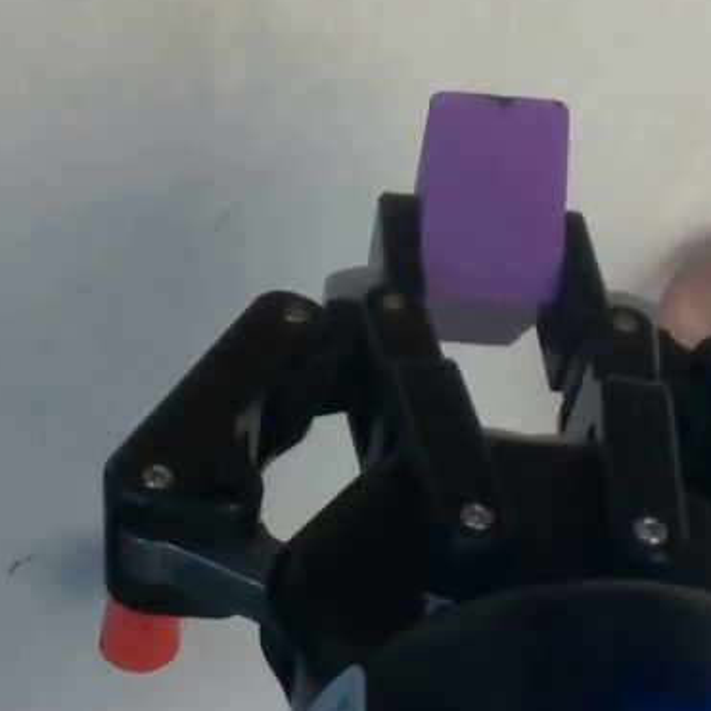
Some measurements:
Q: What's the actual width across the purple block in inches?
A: 1.0
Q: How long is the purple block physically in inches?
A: 1.7
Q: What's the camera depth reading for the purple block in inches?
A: 8.3
